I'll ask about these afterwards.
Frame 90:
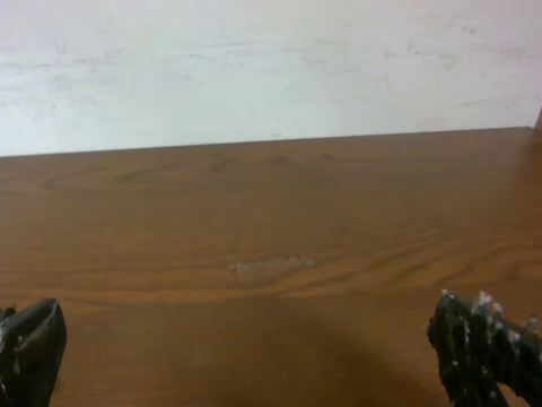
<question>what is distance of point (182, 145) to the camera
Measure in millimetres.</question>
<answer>The camera is separated from point (182, 145) by 598 millimeters.</answer>
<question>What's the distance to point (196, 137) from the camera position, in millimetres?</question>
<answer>Point (196, 137) is at a depth of 594 millimeters.</answer>
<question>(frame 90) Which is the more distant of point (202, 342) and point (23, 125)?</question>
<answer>Checking point (202, 342) against point (23, 125), the farther from the camera turns out to be point (23, 125).</answer>
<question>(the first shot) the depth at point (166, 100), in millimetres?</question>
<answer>The camera sees point (166, 100) at a depth of 557 millimeters.</answer>
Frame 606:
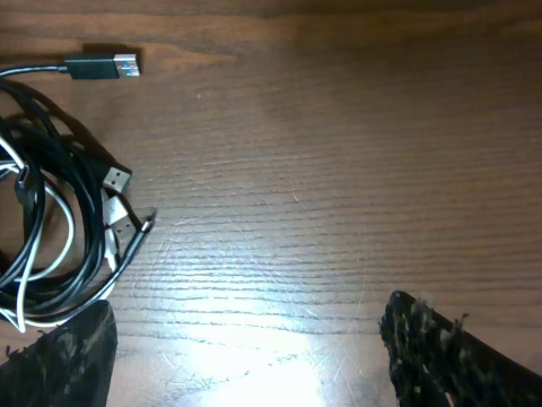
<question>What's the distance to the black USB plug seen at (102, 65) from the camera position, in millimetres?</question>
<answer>The image puts the black USB plug seen at (102, 65) at a depth of 200 millimeters.</answer>
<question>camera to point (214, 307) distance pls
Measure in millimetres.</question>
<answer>Point (214, 307) lies at roughly 231 millimeters from the camera.</answer>
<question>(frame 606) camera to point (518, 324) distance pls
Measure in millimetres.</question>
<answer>The camera is separated from point (518, 324) by 228 millimeters.</answer>
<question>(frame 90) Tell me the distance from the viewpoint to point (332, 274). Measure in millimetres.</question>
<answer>Point (332, 274) is at a depth of 351 millimeters.</answer>
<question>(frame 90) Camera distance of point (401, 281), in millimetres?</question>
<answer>From the lens, point (401, 281) is about 346 millimeters away.</answer>
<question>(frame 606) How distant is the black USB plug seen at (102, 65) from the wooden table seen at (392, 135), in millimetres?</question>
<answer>From the wooden table seen at (392, 135) to the black USB plug seen at (102, 65) it is 168 millimeters.</answer>
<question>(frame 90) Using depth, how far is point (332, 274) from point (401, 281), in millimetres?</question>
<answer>The distance separating point (332, 274) and point (401, 281) is roughly 62 millimeters.</answer>
